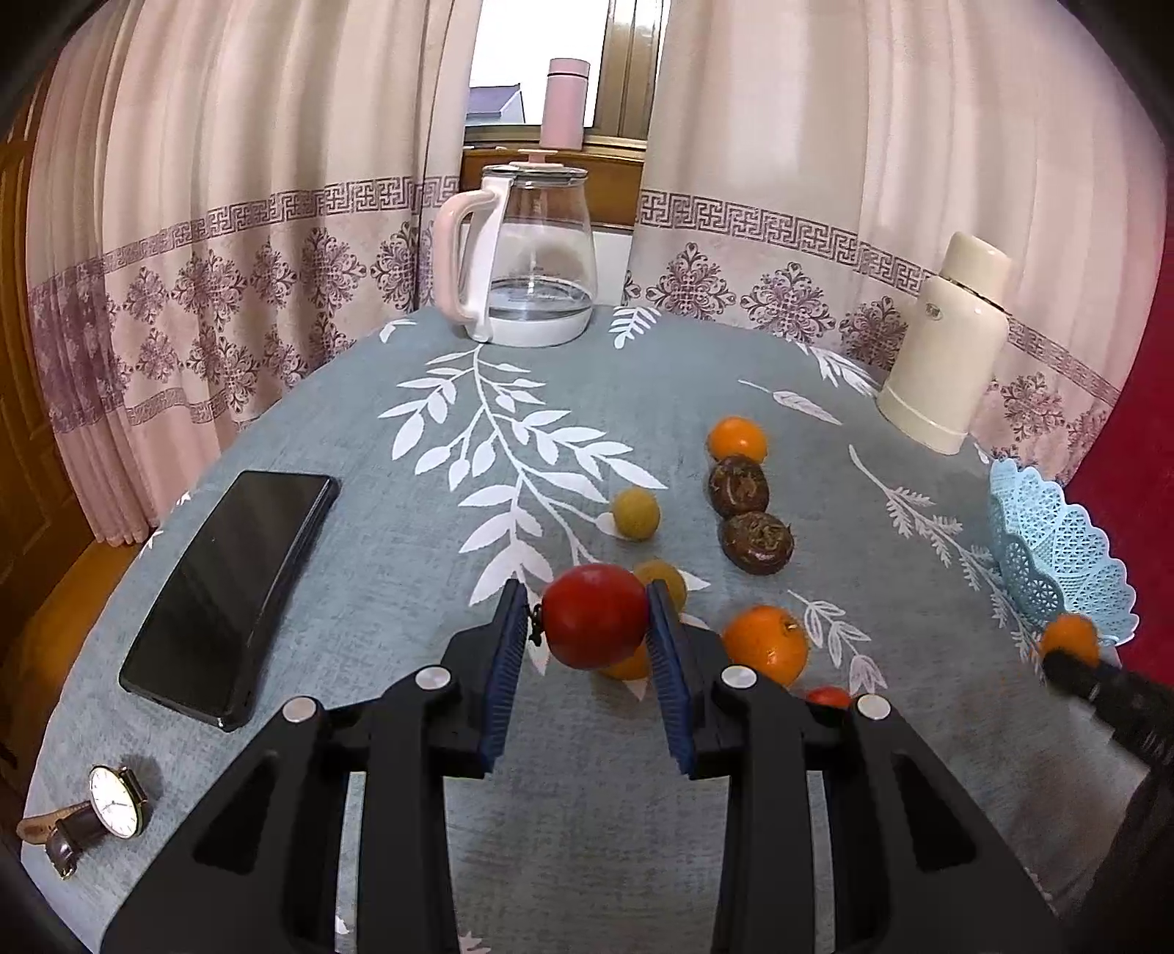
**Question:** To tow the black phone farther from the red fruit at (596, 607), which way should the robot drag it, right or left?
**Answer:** left

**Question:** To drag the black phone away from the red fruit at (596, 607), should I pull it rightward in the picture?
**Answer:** no

